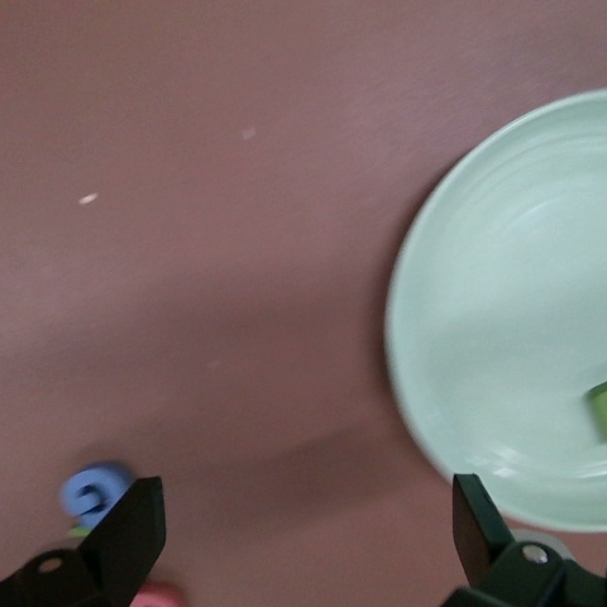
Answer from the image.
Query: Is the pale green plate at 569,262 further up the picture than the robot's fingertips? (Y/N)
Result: Y.
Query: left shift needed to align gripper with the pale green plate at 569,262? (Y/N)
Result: N
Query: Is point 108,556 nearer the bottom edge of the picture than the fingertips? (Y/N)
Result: Y.
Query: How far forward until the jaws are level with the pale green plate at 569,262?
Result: It's 7.6 cm.
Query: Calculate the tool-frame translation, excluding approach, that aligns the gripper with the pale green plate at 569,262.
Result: Go 12.1 cm to the right and 7.2 cm up.
